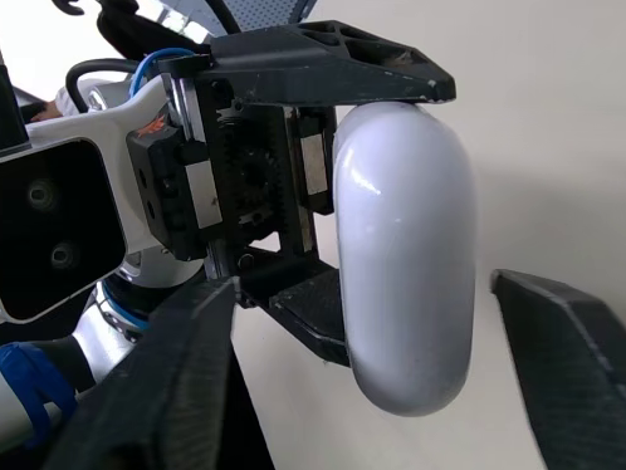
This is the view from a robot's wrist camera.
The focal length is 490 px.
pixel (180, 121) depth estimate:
14.3 cm.
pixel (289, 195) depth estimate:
15.9 cm.
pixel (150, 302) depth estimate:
31.8 cm.
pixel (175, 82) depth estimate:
14.0 cm.
